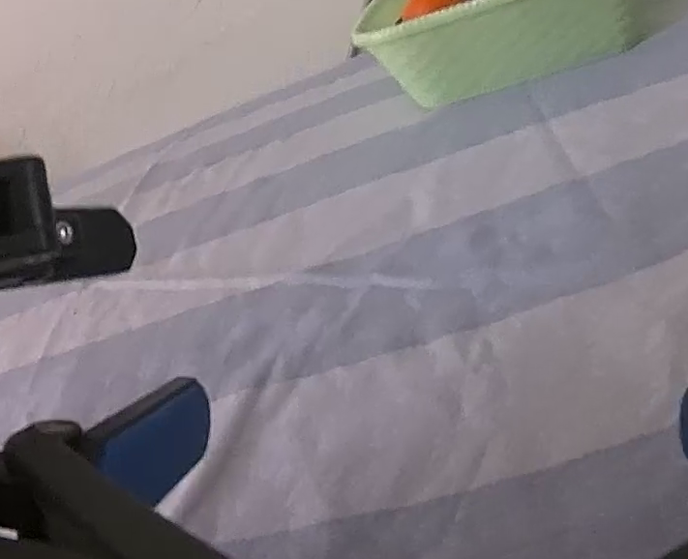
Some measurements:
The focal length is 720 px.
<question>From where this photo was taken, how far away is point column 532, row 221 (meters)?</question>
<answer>0.25 meters.</answer>
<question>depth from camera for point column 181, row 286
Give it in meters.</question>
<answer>0.32 meters.</answer>
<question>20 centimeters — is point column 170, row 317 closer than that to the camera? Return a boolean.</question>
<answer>False</answer>
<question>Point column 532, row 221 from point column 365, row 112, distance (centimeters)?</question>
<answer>20 centimeters.</answer>
